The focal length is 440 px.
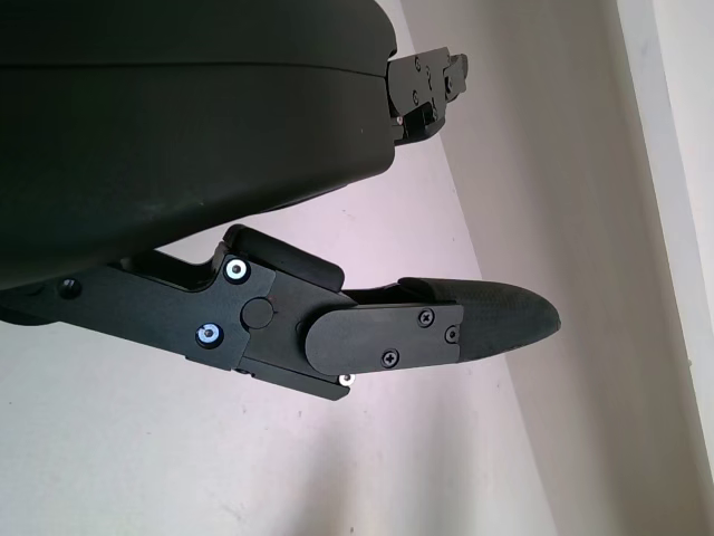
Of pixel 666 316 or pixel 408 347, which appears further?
pixel 666 316

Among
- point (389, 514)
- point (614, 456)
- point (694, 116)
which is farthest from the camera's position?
point (614, 456)

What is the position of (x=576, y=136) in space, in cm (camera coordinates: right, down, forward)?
(25.4, -14.6, 50.1)

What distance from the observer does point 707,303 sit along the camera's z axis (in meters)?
0.473

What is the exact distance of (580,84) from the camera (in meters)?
0.482

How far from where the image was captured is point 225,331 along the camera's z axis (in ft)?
0.253

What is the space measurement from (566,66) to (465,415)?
0.392 meters

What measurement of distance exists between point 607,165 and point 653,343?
232mm

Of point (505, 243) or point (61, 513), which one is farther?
point (505, 243)

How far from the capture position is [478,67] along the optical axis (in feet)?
1.676

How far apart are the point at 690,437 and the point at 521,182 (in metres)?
0.396

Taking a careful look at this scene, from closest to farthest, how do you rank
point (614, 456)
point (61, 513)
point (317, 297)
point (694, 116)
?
point (317, 297), point (61, 513), point (694, 116), point (614, 456)

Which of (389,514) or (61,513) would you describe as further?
(389,514)

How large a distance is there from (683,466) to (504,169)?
466mm

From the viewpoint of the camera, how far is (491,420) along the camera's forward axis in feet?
1.542

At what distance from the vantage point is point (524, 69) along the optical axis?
1.633 feet

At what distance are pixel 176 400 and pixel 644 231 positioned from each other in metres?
0.531

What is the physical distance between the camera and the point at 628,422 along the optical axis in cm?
59.1

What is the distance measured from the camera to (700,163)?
45.0 cm

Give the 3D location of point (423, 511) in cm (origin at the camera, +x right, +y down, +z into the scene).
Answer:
(4.9, 18.0, 31.6)

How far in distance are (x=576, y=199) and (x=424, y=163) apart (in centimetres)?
20.3

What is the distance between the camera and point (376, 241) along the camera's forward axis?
340 millimetres

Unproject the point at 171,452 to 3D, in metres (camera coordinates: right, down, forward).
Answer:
(-0.070, 0.071, 0.164)
